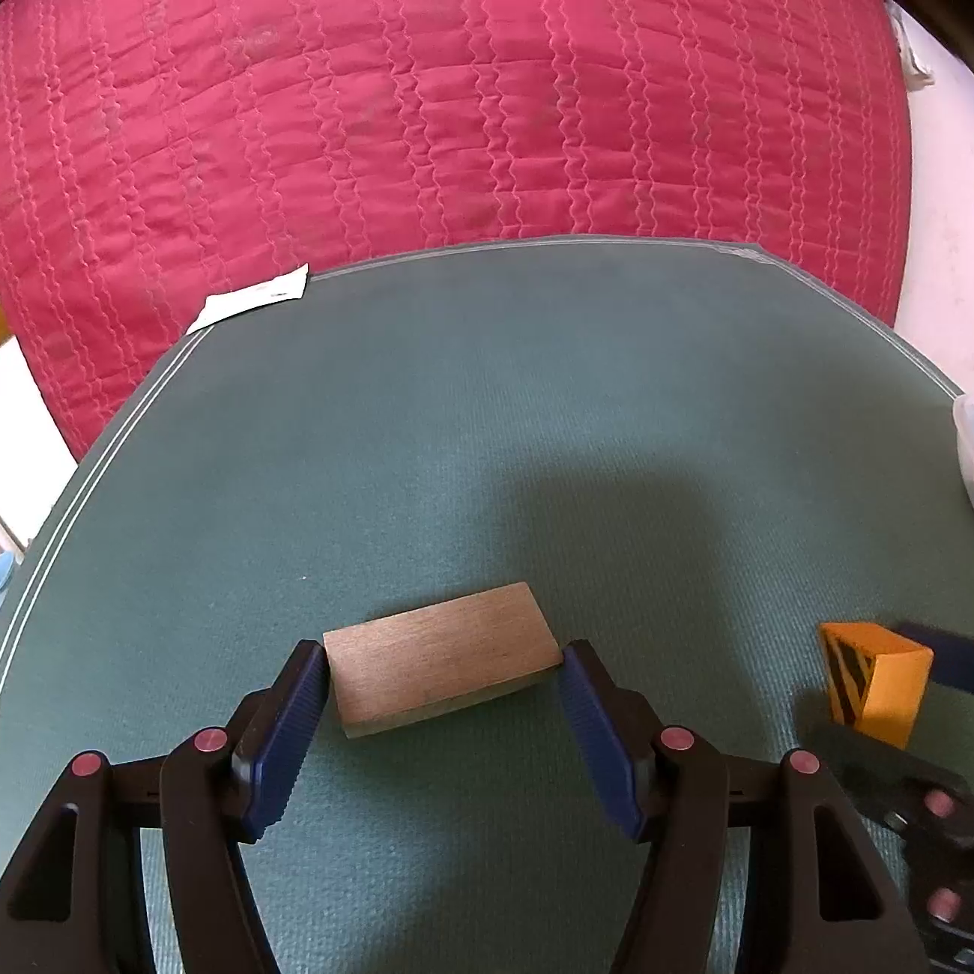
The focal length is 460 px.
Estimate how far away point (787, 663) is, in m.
0.117
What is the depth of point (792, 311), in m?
0.303
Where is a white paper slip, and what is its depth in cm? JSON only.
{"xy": [288, 285], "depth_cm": 46.7}
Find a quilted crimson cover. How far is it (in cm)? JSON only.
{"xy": [458, 150], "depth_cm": 43.6}
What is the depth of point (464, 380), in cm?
25.7
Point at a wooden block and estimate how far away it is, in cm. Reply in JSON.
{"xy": [416, 664], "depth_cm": 11.4}
